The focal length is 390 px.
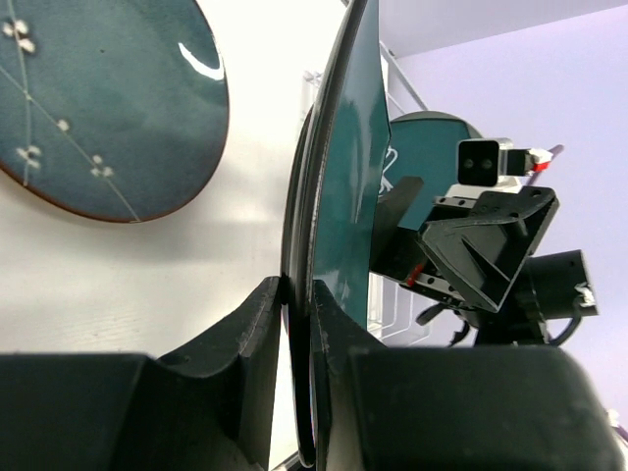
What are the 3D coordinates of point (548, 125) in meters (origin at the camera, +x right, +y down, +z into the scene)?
(0.449, -0.219, 0.714)

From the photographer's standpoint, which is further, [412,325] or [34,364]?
[412,325]

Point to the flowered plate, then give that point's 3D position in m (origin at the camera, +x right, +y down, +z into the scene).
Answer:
(98, 98), at (-0.150, -0.102, 0.270)

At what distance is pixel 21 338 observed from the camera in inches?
9.71

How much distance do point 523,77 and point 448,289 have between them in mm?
651

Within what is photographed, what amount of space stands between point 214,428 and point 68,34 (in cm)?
29.4

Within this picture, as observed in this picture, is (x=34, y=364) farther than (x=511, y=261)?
No

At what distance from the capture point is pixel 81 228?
0.28 metres

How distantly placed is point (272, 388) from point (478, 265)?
0.18 m

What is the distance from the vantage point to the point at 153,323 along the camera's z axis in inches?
13.08

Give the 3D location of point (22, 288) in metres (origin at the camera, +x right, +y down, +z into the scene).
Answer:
(-0.187, 0.031, 0.247)

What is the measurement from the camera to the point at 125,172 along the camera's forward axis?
285mm

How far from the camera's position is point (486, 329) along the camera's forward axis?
35.7cm

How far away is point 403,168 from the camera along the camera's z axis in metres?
0.60

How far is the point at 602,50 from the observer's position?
67.5 centimetres

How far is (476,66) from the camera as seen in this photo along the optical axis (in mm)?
787

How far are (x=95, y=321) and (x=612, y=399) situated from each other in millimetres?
792

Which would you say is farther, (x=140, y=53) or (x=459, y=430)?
(x=140, y=53)
